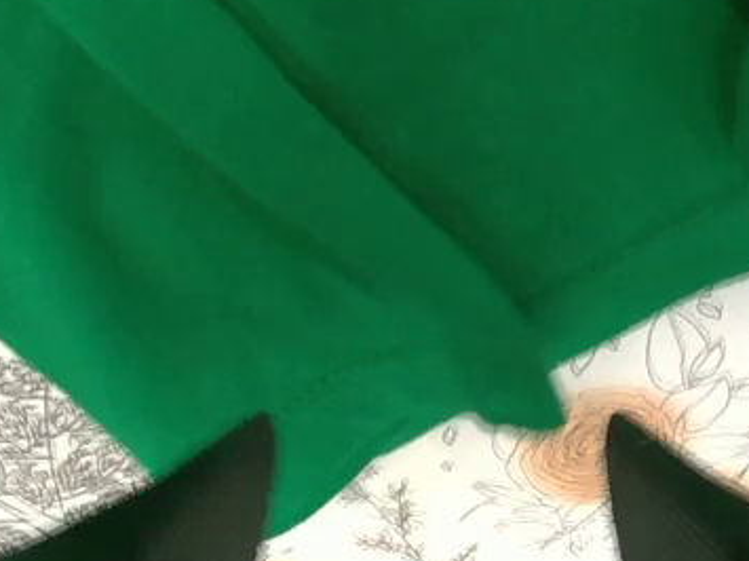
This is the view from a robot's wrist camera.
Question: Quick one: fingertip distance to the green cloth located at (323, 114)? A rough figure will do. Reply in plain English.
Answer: The green cloth located at (323, 114) is 6 cm away.

